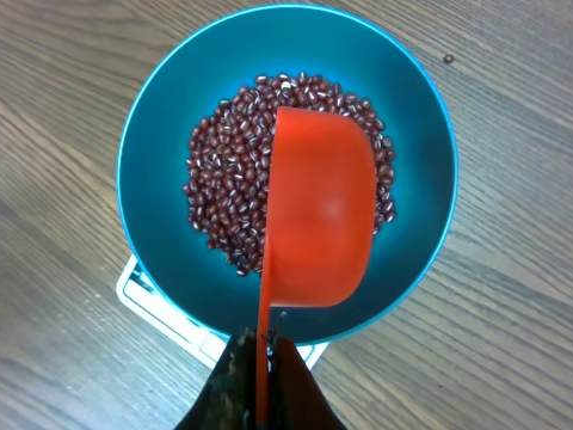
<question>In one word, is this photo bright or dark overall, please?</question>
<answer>Bright</answer>
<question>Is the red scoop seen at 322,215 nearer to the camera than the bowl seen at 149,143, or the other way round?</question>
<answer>Closer: the red scoop</answer>
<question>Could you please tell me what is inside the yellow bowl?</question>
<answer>The bowl is actually blue, and it holds small dark reddish-brown beans.</answer>
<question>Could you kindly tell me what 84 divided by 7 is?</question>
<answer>It is 12.</answer>
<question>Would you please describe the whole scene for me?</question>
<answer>A round container holding a pile of small, shiny, dark reddish-brown beans sits on a wood-grain surface, with part of a white object showing beneath it. A red scoop reaches over the beans from the bottom of the photo, where dark gripper fingers can be seen. One small dark piece lies on the surface at the upper right.</answer>
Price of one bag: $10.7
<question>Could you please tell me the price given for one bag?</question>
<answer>The price given for one bag is $10.7.</answer>
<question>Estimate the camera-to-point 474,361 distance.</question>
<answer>It's roughly 272 mm from the lens.</answer>
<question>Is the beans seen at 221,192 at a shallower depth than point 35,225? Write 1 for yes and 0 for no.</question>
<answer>1</answer>
